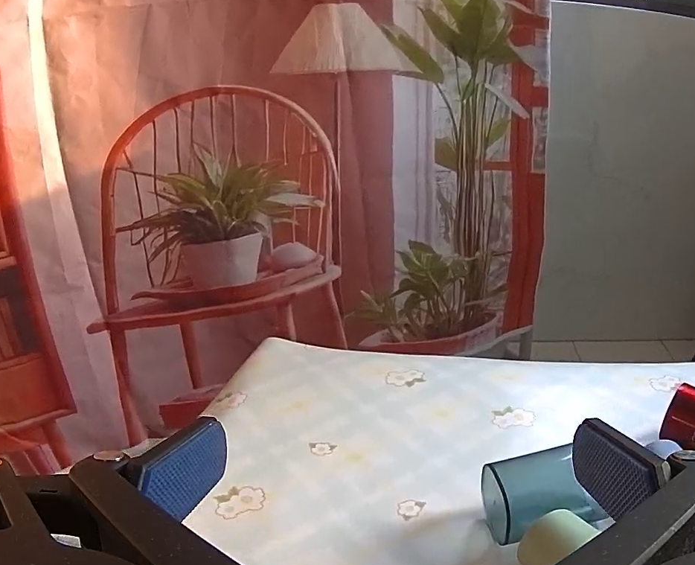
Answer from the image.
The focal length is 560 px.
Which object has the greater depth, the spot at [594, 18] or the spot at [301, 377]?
Probably the spot at [594, 18].
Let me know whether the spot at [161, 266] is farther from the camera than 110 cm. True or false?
False
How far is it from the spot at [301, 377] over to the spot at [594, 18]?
Just about 118.3 cm.
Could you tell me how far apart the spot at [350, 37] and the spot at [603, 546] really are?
Close to 88.1 cm.
